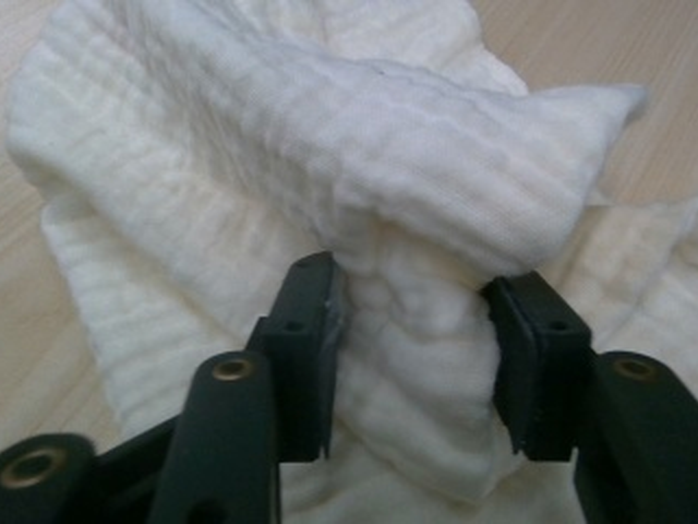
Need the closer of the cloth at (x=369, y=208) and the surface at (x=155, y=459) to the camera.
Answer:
the surface at (x=155, y=459)
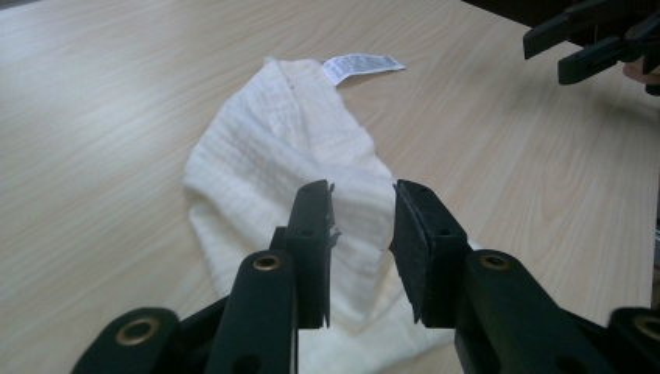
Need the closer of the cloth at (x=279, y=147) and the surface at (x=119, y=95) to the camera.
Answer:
the cloth at (x=279, y=147)
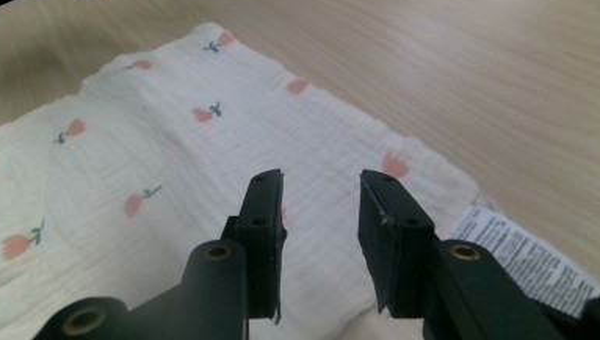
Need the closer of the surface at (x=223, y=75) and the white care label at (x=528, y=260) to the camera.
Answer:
the white care label at (x=528, y=260)
